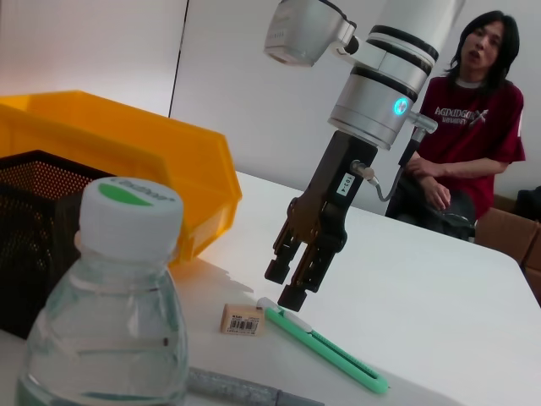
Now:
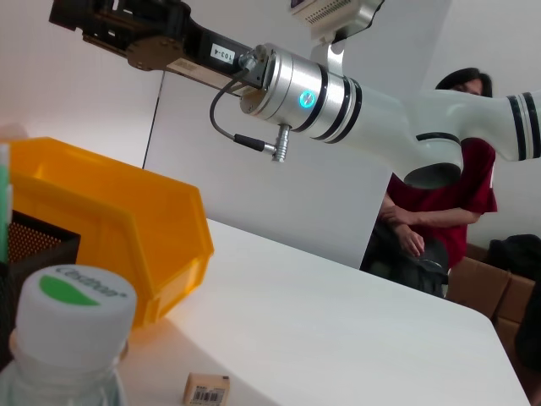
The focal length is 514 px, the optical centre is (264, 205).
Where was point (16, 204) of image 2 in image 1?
[53, 150]
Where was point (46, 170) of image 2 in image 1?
[79, 119]
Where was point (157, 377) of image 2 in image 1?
[194, 310]
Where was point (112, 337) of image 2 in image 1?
[164, 234]
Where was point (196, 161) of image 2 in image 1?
[220, 113]
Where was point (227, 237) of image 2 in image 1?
[254, 186]
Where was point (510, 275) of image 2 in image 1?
[538, 224]
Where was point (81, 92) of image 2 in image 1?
[107, 44]
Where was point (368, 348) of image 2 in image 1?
[393, 286]
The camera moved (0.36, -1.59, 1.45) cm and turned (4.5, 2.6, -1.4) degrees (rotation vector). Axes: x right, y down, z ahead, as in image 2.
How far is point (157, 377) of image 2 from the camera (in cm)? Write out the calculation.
Same point in image 1: (194, 310)
Lens distortion: small
Without the rotation = (194, 310) rotated by (-4.5, -2.6, 1.4) degrees = (165, 352)
Shift in y = 352 − 377 = -25 px
Pixels from centre = 352 − 205 = 147 px
Depth = (focal length × move down − pixels from centre × move ahead) ÷ shift = (514 × (-1.59) − 147 × 1.45) ÷ (-25) = (-817.26 − 213.15) ÷ (-25) = -1030.41 ÷ (-25) = 41.2 cm
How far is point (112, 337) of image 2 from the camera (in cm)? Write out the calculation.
Same point in image 1: (164, 234)
Lens distortion: small
Without the rotation = (164, 234) rotated by (-4.5, -2.6, 1.4) degrees = (138, 272)
Shift in y = 272 − 337 = -65 px
Pixels from centre = 272 − 205 = 67 px
Depth = (focal length × move down − pixels from centre × move ahead) ÷ shift = (514 × (-1.59) − 67 × 1.45) ÷ (-65) = (-817.26 − 97.15) ÷ (-65) = -914.41 ÷ (-65) = 14.1 cm
